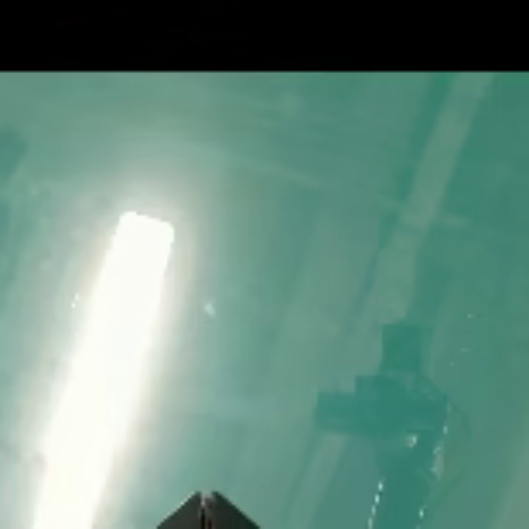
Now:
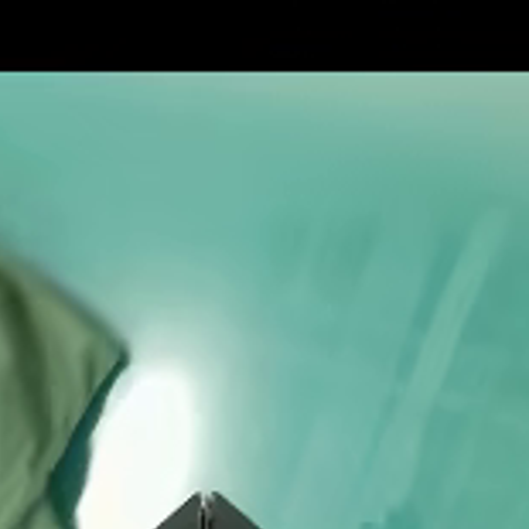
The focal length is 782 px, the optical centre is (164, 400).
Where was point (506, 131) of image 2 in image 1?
out of view
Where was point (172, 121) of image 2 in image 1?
out of view
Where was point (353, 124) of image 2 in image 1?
out of view
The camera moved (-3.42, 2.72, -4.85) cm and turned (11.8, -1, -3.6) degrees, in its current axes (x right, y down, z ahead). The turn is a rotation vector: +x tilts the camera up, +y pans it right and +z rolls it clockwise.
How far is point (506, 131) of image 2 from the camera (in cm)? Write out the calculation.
Same point in image 1: out of view, so can't triangulate
Estimated depth ≈ 54.1 cm
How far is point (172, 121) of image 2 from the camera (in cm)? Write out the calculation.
Same point in image 1: out of view, so can't triangulate
Estimated depth ≈ 61.1 cm
